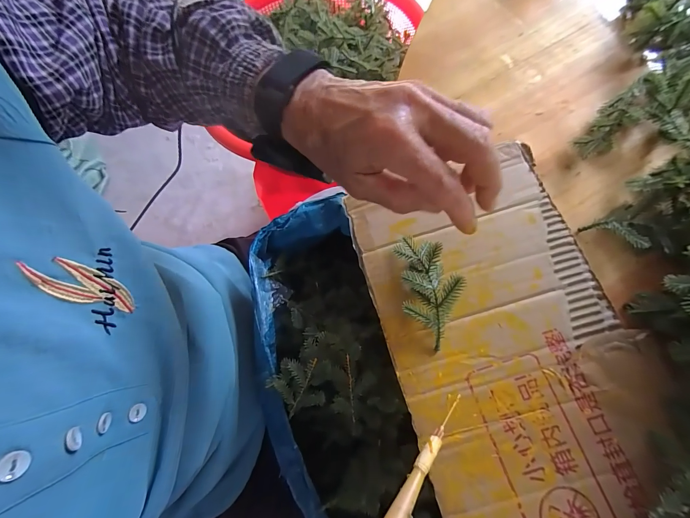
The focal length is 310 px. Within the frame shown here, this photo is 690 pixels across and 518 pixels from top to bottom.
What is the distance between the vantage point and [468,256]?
0.850 ft

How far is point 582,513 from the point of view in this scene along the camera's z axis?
19.9 cm

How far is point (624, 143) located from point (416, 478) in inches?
12.97

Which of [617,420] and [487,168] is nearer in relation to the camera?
[487,168]

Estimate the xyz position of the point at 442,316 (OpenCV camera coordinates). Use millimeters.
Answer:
(73, 43, 231)

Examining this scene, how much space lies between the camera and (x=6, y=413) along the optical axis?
15.5 centimetres

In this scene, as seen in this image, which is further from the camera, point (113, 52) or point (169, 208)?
point (169, 208)

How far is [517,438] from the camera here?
8.50 inches

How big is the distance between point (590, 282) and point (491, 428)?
5.37 inches

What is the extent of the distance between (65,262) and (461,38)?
1.358 feet

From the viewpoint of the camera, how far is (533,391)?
0.22 meters

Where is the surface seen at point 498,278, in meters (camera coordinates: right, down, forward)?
(0.125, 0.016, 0.250)

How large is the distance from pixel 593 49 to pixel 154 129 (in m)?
1.41

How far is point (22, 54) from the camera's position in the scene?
0.19 meters

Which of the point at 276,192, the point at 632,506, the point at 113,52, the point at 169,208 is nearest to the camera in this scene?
the point at 632,506

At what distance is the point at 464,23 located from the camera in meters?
0.34

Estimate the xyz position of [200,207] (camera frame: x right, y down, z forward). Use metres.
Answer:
(-0.548, -0.197, 1.165)

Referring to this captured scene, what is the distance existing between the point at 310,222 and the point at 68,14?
25.2cm

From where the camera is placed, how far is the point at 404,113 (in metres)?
0.16

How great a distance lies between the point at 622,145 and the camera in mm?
278

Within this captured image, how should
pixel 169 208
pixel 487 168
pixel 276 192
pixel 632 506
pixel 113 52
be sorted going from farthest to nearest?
pixel 169 208
pixel 276 192
pixel 113 52
pixel 632 506
pixel 487 168
